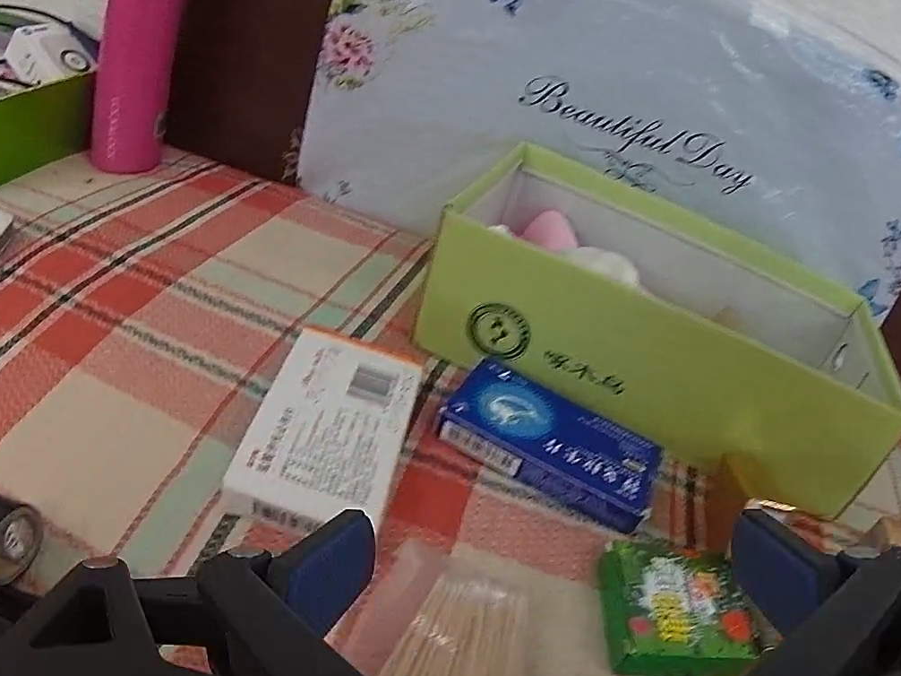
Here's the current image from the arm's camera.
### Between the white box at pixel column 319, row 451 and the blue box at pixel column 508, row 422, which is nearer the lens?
The white box.

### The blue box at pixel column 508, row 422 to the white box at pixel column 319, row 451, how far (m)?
About 0.096 m.

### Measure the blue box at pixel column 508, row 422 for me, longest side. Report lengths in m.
About 0.109 m.

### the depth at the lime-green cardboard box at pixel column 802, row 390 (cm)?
About 33.2 cm.

